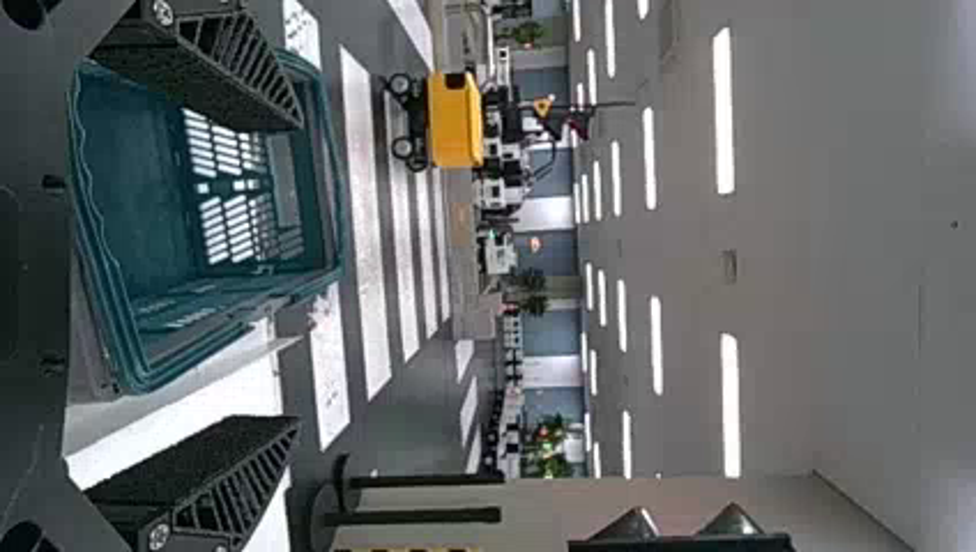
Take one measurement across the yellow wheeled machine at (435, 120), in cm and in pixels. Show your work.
Physical size ≈ 73.9 cm
Edges: (432, 74), (439, 165)
Apparent size = sqrt((439 - 432)^2 + (165 - 74)^2) = 91 px
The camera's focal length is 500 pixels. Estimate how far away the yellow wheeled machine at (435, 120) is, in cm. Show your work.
Distance = focal length * physical size / apparent size = 500 * 73.9 / 91 = 406.0 cm
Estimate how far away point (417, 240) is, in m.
4.81
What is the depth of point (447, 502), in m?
2.87
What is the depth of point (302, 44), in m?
2.51
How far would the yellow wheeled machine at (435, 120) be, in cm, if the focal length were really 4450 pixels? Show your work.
Distance = focal length * physical size / apparent size = 4450 * 73.9 / 91 = 3613.8 cm
